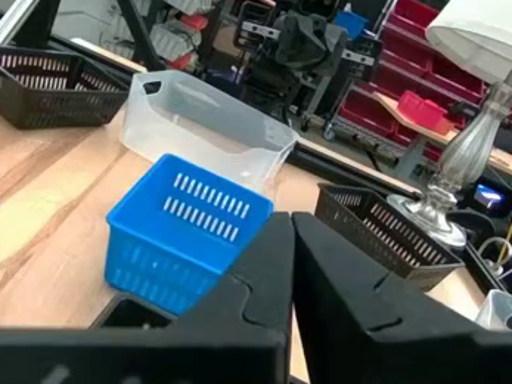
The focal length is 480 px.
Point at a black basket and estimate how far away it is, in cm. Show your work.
Pixel: (422, 269)
Endpoints: (319, 184), (443, 277)
Size in pixels = √((443 - 319)² + (277 - 184)²) = 155 px
True size ≈ 16.4 cm
Distance from the camera = focal length · true size / size in pixels = 480 · 16.4 / 155 = 50.8 cm
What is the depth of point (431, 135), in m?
2.451
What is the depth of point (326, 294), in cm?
7.4
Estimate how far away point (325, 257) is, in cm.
8.0
